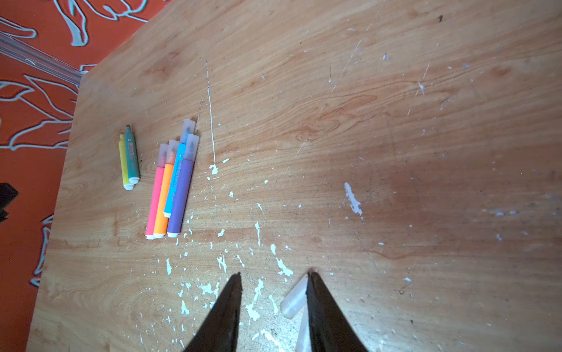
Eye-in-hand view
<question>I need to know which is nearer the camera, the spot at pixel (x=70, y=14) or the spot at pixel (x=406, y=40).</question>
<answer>spot at pixel (x=406, y=40)</answer>
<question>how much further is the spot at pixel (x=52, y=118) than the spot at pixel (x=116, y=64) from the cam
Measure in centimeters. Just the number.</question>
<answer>7.8</answer>
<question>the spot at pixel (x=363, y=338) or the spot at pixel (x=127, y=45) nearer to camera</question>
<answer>spot at pixel (x=363, y=338)</answer>
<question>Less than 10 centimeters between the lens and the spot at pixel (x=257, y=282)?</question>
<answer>No</answer>
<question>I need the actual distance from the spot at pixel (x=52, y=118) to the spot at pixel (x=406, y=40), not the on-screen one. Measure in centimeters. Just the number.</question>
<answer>86.2</answer>
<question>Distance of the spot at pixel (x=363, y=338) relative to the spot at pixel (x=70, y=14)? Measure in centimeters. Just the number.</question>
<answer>78.2</answer>
